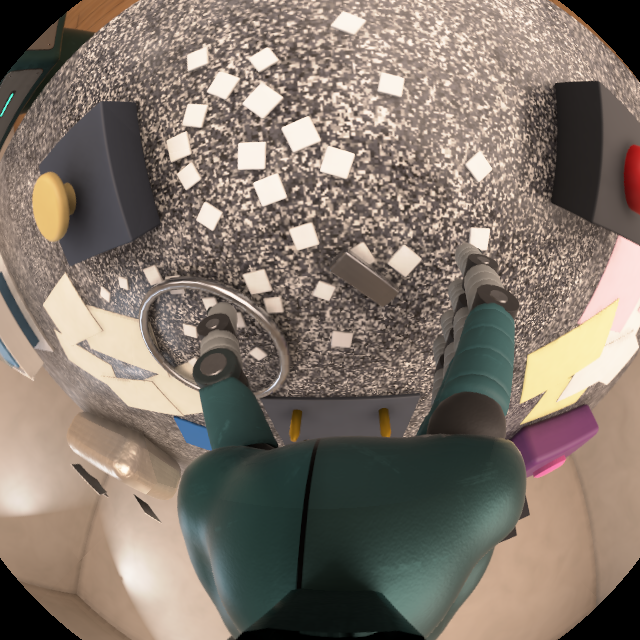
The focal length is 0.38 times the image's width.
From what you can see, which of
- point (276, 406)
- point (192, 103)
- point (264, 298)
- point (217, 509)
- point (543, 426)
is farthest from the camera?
point (543, 426)

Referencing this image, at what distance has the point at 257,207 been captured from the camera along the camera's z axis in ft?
0.44

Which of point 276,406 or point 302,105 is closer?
point 302,105

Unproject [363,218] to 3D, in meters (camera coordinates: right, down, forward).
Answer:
(0.027, -0.062, 0.136)

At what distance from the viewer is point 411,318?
0.18 m

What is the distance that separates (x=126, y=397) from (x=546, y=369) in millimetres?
662

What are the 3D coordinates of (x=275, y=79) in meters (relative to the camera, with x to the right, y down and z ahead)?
(-0.025, -0.133, 0.084)

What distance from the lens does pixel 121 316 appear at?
7.76 inches

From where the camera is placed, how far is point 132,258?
0.517 ft

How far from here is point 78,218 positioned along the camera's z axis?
9.8 centimetres

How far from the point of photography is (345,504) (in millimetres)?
25

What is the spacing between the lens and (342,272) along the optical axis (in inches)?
5.85

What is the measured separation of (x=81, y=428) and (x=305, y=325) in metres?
0.76

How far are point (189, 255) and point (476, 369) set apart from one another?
0.18 meters

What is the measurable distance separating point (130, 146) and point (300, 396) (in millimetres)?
275

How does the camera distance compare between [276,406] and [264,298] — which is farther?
[276,406]

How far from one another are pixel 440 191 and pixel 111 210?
0.20 meters

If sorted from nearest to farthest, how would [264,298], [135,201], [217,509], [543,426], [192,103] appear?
[217,509] → [192,103] → [135,201] → [264,298] → [543,426]

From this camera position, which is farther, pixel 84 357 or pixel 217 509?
pixel 84 357

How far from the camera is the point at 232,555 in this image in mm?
21

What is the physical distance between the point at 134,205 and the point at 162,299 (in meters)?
0.10

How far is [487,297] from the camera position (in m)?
0.07

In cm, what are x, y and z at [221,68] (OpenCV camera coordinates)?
(-5.7, -14.6, 7.5)
